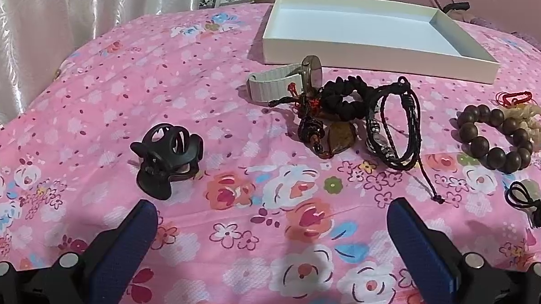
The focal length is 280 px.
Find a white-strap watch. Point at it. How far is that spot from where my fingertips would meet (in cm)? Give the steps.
Where the fingertips would meet: pixel (270, 197), depth ~ 13.1 cm
White-strap watch: pixel (269, 85), depth ~ 25.5 cm
Forward = object depth - fingertip depth = 25.5 - 13.1 = 12.4 cm
Right of the fingertips ~ -0.1 cm
Down from the fingertips ~ -7.1 cm
Distance = sqrt(forward**2 + right**2 + down**2) = sqrt(12.4**2 + (-0.1)**2 + (-7.1)**2) = 14.3 cm
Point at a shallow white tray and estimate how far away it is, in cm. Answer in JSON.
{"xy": [350, 32], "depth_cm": 41.9}
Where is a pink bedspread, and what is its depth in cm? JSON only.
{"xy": [271, 300], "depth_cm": 13.2}
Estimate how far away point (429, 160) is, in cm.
20.7
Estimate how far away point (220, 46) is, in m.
0.376
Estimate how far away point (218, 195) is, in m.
0.191
